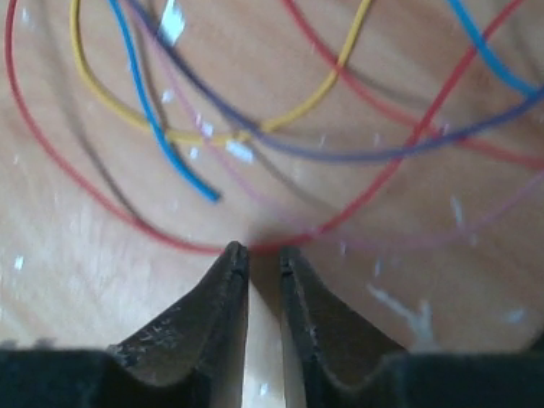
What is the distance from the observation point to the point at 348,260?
0.150 m

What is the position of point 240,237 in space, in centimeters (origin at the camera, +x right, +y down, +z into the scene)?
(-0.9, 0.9, 15.6)

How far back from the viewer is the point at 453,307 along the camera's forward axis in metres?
0.144

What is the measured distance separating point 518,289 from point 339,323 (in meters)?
0.070

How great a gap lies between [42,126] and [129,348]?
0.110m

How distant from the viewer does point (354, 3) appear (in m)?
0.146

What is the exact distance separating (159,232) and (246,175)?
0.031 m

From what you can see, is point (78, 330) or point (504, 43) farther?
point (78, 330)

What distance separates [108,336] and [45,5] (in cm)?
10.2

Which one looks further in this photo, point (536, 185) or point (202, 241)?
point (202, 241)

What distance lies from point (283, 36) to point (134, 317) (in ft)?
0.298

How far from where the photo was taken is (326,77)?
149 millimetres

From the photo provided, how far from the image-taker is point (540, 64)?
13.7 centimetres

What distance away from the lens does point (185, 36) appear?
0.157m

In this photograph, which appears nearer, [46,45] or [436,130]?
[436,130]

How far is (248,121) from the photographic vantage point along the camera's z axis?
15.4 cm

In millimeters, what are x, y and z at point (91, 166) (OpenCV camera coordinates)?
(-54, -11, 166)

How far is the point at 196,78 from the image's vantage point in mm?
157

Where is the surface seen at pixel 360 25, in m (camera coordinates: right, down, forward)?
(0.023, -0.047, 0.146)

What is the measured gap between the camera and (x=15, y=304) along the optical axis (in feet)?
0.571
